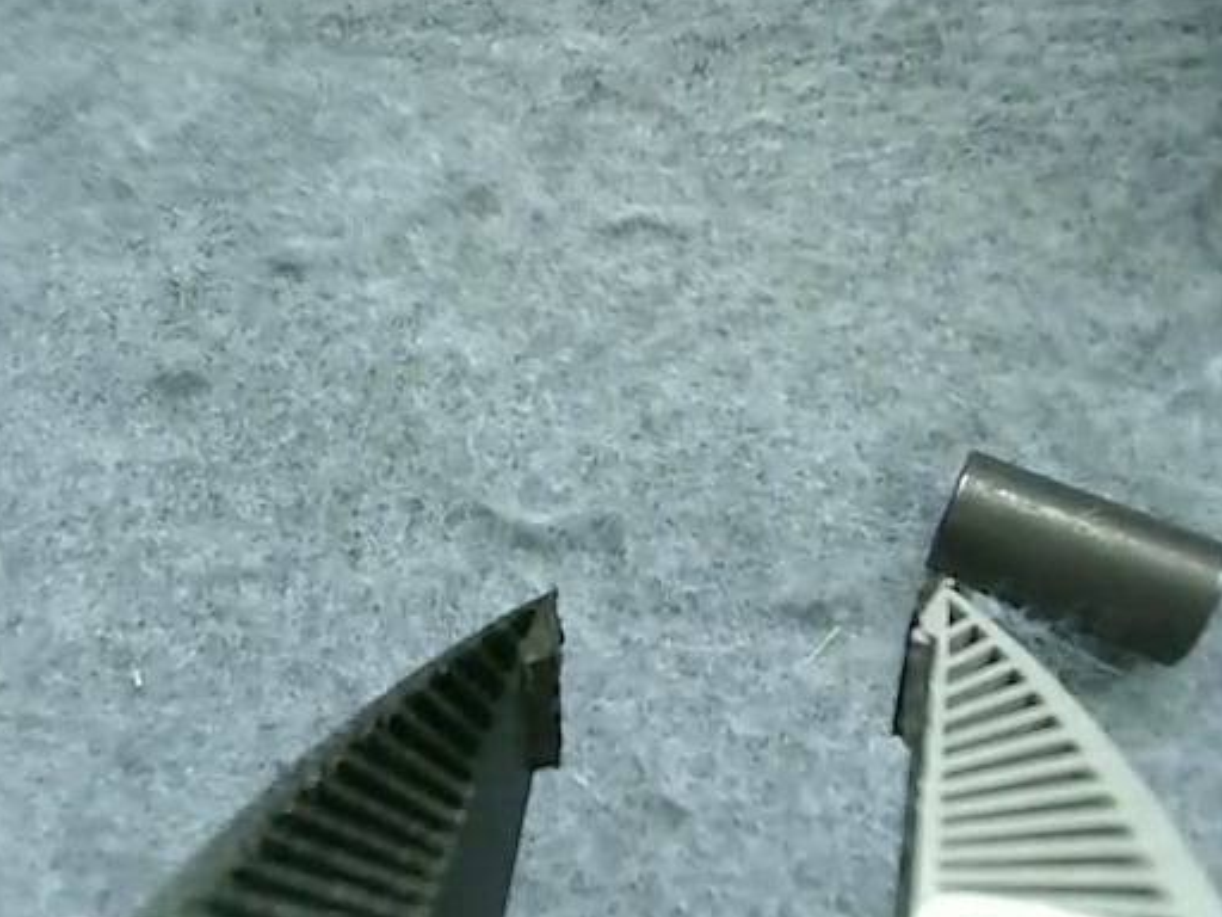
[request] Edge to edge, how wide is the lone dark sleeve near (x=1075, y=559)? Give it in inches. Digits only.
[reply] 0.7
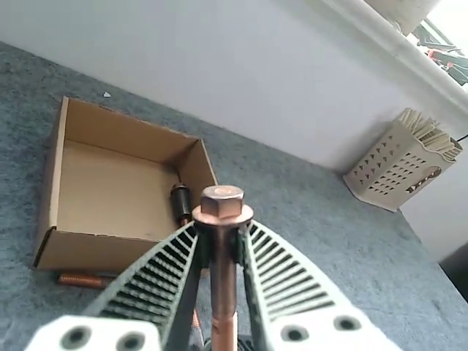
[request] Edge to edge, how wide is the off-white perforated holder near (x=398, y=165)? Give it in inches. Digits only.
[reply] 6.0
